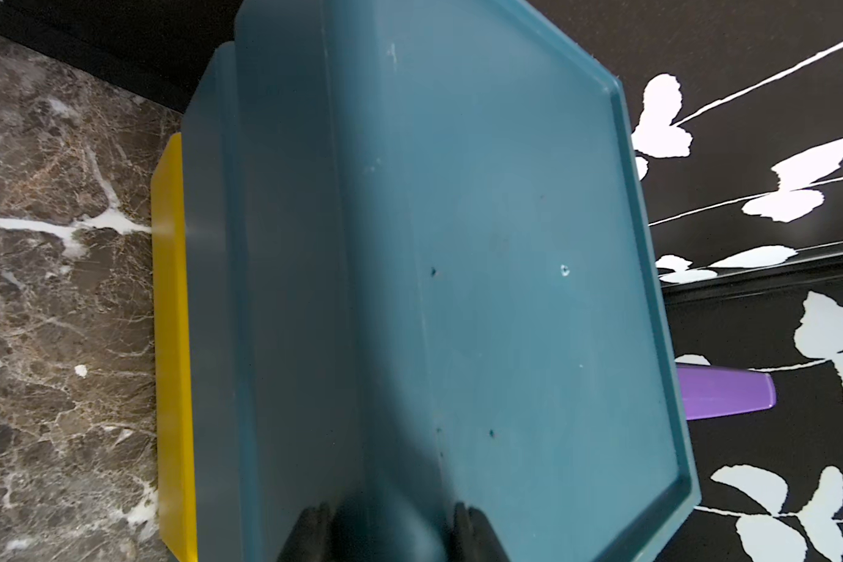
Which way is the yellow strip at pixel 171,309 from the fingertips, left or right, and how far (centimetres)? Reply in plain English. 12.0 centimetres to the left to line up with the yellow strip at pixel 171,309.
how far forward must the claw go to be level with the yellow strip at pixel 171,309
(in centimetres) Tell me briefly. 12.6 centimetres forward.
